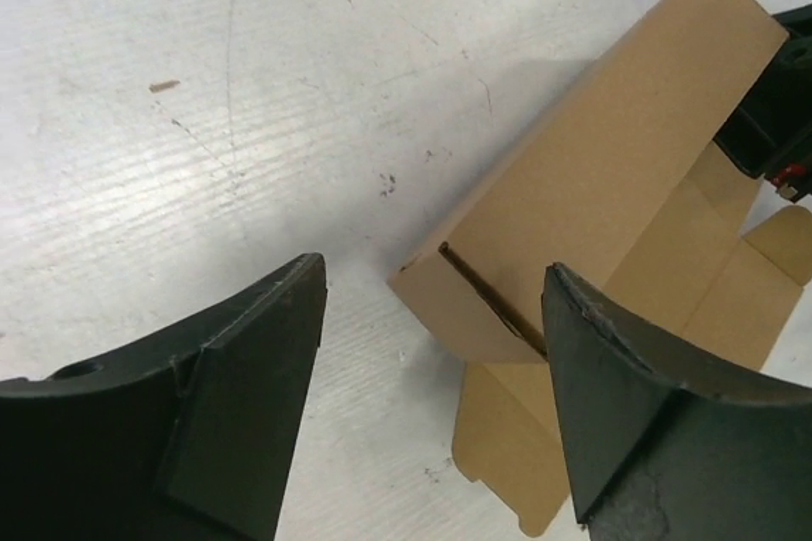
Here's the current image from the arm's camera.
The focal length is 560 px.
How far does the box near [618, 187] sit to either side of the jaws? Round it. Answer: 6 centimetres to the right
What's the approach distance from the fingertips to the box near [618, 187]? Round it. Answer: Roughly 5 centimetres
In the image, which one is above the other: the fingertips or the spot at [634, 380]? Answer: The fingertips
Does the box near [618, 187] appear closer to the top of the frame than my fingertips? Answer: Yes
